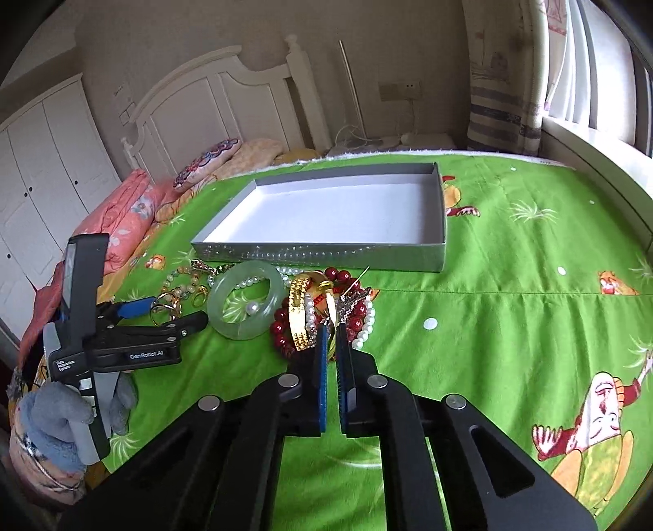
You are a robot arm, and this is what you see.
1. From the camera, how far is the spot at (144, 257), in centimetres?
approximately 37.4 centimetres
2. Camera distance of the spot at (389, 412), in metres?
approximately 0.062 metres
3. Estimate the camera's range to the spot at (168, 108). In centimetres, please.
approximately 100.9 centimetres
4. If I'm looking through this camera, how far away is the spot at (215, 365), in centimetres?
approximately 18.6 centimetres
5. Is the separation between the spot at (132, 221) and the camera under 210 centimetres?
yes
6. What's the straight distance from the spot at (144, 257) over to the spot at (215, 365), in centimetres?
approximately 32.6 centimetres
